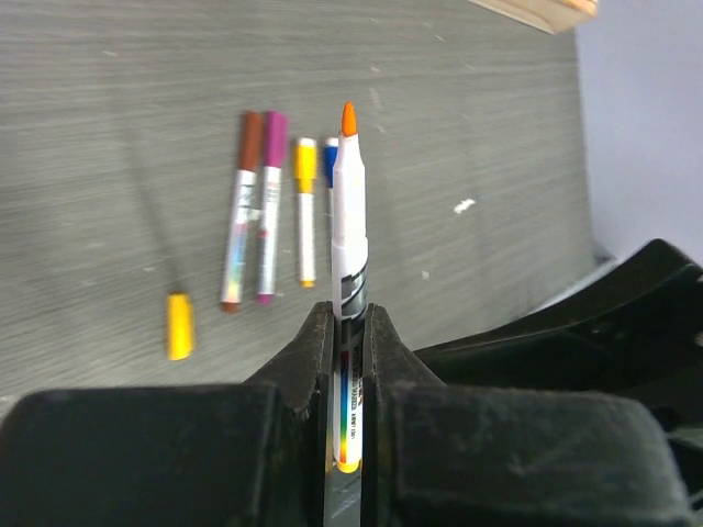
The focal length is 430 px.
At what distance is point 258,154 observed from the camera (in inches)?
12.09

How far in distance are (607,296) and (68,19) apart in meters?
0.312

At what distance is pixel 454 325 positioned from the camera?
454mm

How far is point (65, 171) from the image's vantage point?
0.244 metres

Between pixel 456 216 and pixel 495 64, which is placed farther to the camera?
pixel 495 64

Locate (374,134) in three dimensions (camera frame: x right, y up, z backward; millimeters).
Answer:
(19, 115, -377)

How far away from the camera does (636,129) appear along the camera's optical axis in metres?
0.587

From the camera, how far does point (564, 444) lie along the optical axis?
32 mm

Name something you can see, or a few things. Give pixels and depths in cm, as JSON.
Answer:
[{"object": "purple pen", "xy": [267, 202], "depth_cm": 31.1}, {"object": "brown-ended pen", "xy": [242, 209], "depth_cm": 30.0}, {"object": "white-barrelled pen", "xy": [348, 220], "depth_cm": 11.1}, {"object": "yellow pen", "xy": [305, 209], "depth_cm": 33.1}, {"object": "loose yellow cap", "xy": [179, 325], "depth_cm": 27.8}]

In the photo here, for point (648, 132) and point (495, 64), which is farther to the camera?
point (648, 132)

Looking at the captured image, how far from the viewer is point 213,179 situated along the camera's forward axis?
0.968ft

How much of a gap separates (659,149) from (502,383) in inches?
22.33

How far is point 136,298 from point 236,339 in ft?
0.244

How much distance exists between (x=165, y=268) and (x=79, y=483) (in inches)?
10.57

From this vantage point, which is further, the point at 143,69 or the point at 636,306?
the point at 143,69

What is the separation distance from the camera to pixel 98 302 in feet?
0.842

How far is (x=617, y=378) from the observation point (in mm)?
176

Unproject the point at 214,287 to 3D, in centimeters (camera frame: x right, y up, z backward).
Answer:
(-9.5, -1.5, -29.9)
